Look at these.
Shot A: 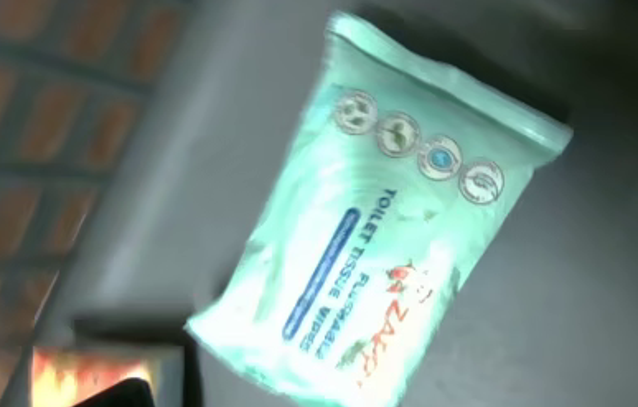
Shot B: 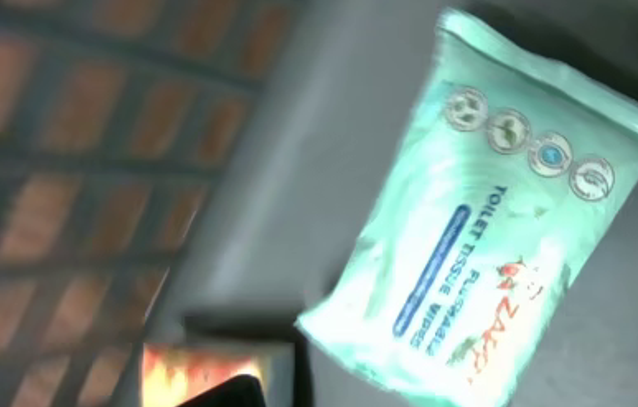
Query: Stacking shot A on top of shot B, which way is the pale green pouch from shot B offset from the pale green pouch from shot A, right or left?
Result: Right.
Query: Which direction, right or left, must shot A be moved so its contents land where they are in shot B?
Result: Right.
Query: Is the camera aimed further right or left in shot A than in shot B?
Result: Right.
